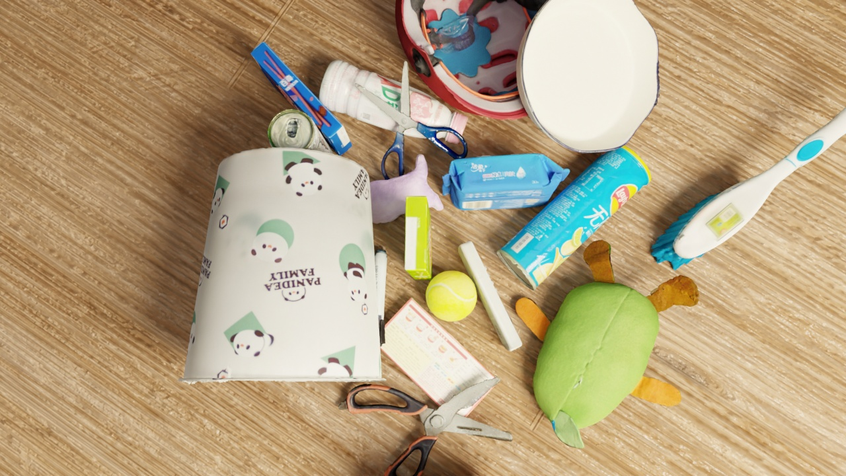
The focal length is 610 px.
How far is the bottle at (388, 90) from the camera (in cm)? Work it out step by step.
Edges: (322, 80), (463, 132)
True size parallel to the image plane ~ 20.3 cm
Apparent size = sqrt((463 - 322)**2 + (132 - 80)**2) = 150 px
Depth = focal length * true size / apparent size = 610 * 20.3 / 150 = 82.6 cm
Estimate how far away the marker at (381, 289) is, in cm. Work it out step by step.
Edges: (381, 247), (381, 344)
True size parallel to the image plane ~ 12.7 cm
Apparent size = 344 - 247 = 97 px
Depth = focal length * true size / apparent size = 610 * 12.7 / 97 = 79.9 cm
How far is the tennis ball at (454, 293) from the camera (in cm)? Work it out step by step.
Edges: (425, 296), (477, 296)
True size parallel to the image plane ~ 6.7 cm
Apparent size = 477 - 425 = 52 px
Depth = focal length * true size / apparent size = 610 * 6.7 / 52 = 78.6 cm
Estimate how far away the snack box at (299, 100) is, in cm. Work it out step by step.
Edges: (256, 48), (348, 149)
True size parallel to the image plane ~ 18.3 cm
Apparent size = sqrt((348 - 256)**2 + (149 - 48)**2) = 137 px
Depth = focal length * true size / apparent size = 610 * 18.3 / 137 = 81.5 cm
